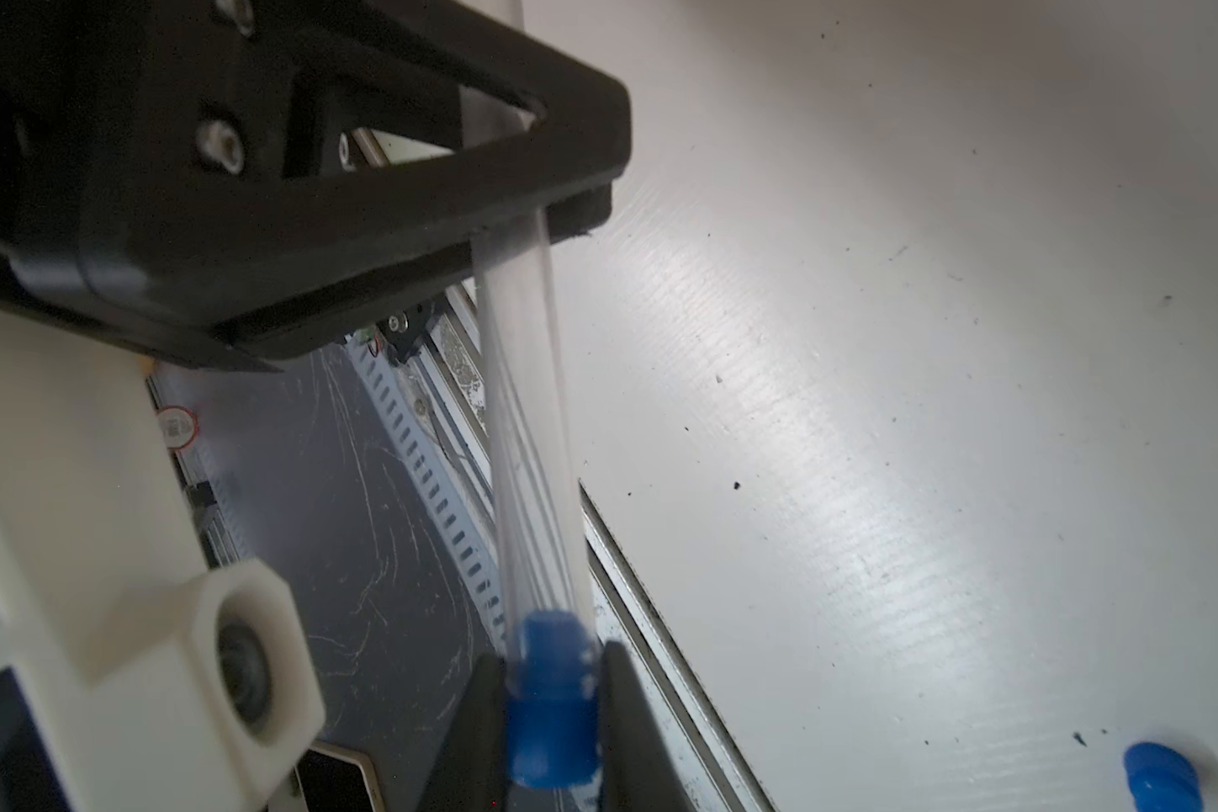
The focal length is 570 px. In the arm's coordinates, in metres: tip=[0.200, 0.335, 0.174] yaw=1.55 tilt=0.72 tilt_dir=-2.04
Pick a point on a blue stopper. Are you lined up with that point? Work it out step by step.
Blue stopper: pixel (551, 724)
Where the gripper would land if lowered straight down: (805, 438)
Error right in the image ≈ 0.010 m (measured parallel to the ground, though from here the point appears left of the landing spot)
Error up in the image ≈ 0.005 m (measured parallel to the ground, though from here the point appears below the landing spot)
Image right, in the arm's axes = (cos(yaw), sin(yaw)) = (cos(1.55), sin(1.55)) = (0.021, 1.000)
Image up, in the arm's axes = (-sin(yaw), cos(yaw)) = (-1.000, 0.021)
Move = error right × image right + error up × image up = 0.010 × (0.021, 1.000) + 0.005 × (-1.000, 0.021) = (-0.005, 0.010) m
Goal = tip + move = (0.200, 0.335) + (-0.005, 0.010) = (0.195, 0.345) m
Distance to move = √((-0.005)² + 0.010²) = 0.011 m
Lined up (within 0.02 m)? 0.011 < 0.02, so yes
